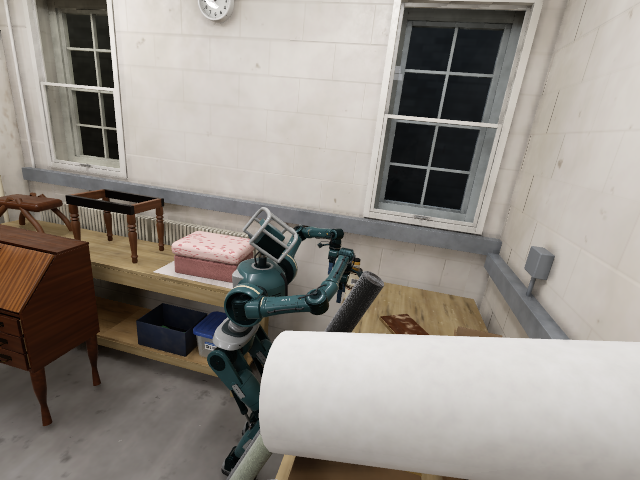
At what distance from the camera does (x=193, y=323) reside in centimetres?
258.4

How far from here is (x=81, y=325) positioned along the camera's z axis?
2.042 meters

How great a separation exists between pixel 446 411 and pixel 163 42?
2776 mm

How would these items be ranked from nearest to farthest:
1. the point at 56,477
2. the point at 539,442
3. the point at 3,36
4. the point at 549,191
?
1. the point at 539,442
2. the point at 549,191
3. the point at 56,477
4. the point at 3,36

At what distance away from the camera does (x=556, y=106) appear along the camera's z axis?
5.462 ft

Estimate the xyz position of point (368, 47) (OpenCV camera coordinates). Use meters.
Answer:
(0.300, -1.192, 2.030)

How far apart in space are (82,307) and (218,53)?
1881 millimetres

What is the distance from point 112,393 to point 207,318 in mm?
770

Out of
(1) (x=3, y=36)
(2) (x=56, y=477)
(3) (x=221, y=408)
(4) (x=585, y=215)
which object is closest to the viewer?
(4) (x=585, y=215)

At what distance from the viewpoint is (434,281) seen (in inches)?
92.57

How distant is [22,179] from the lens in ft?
9.627

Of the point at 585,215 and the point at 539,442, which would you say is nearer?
the point at 539,442

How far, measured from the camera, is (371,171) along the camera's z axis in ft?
7.296

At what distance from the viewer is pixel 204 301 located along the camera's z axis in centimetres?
210.0

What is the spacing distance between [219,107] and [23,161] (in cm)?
201.0

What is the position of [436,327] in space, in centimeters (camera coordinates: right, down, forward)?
(64.3, 48.3, 181.1)

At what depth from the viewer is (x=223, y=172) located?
249.9 centimetres

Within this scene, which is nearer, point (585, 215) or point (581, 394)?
point (581, 394)

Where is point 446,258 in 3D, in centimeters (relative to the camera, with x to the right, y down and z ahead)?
(88.1, 12.9, 228.5)

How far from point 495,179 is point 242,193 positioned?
175.5 centimetres

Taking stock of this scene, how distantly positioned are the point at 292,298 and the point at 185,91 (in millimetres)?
1906

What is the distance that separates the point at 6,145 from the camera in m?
2.773

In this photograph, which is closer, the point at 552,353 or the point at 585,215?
the point at 552,353
